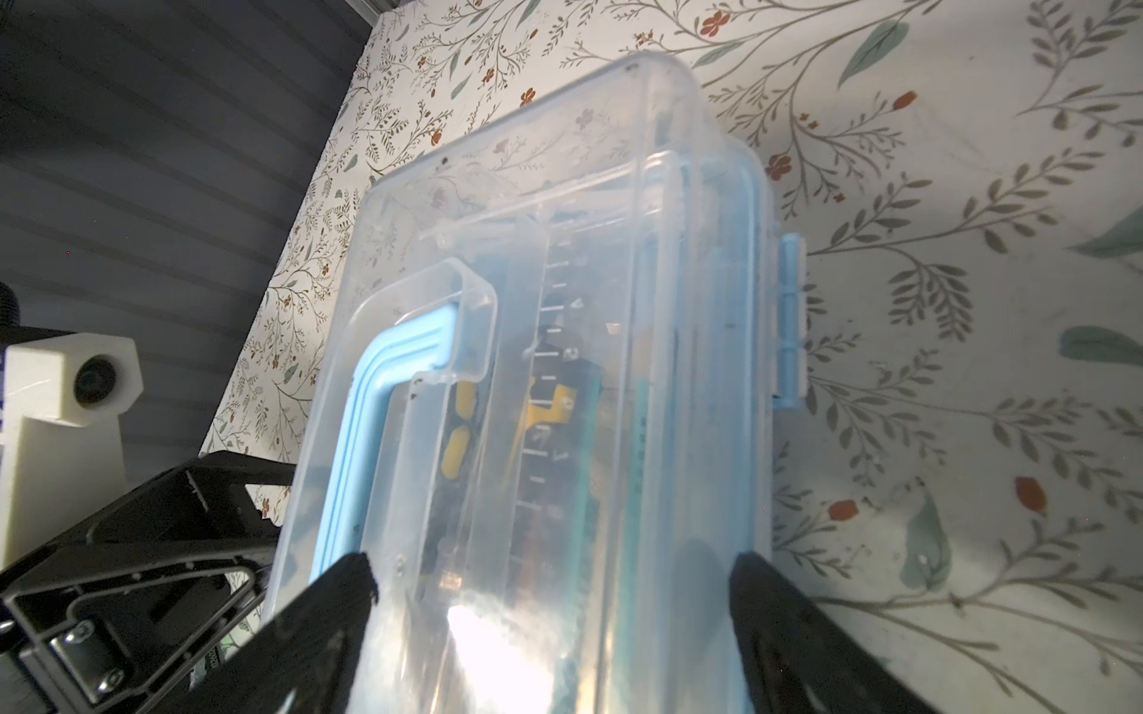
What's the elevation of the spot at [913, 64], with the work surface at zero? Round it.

Roughly 0 centimetres

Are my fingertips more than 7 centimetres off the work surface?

Yes

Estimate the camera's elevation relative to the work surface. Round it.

Roughly 20 centimetres

